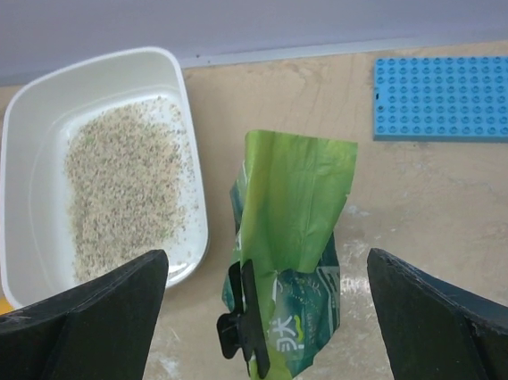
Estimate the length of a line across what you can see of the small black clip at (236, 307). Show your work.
Real size ≈ 7.7 cm
Edges: (229, 267), (246, 362)
Apparent size = sqrt((246 - 229)^2 + (362 - 267)^2) = 97 px
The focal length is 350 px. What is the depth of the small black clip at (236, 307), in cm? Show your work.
Distance from the camera = focal length * real size / apparent size = 350 * 7.7 / 97 = 27.8 cm
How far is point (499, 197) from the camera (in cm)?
45.6
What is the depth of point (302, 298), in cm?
33.8
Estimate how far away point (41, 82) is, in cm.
52.2
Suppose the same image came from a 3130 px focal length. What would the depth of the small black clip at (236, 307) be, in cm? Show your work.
Distance from the camera = focal length * real size / apparent size = 3130 * 7.7 / 97 = 248.5 cm
